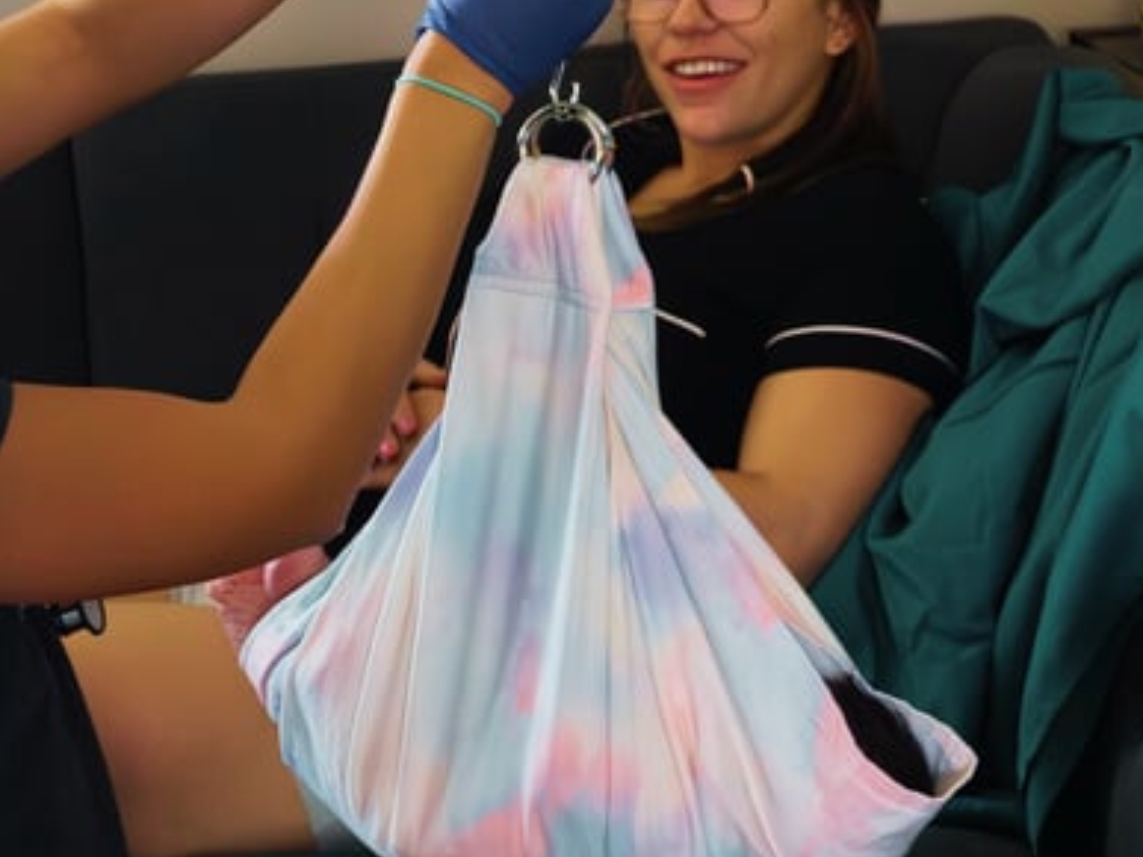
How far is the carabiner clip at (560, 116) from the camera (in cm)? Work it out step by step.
Endpoints: (567, 72), (567, 161)
Real size ≈ 5.3 cm
Size in the image = 161 − 72 = 89 px
Focal length ≈ 2680 px
Distance from the camera = focal length × real size ÷ size in the image = 2680 × 5.3 ÷ 89 = 159.6 cm
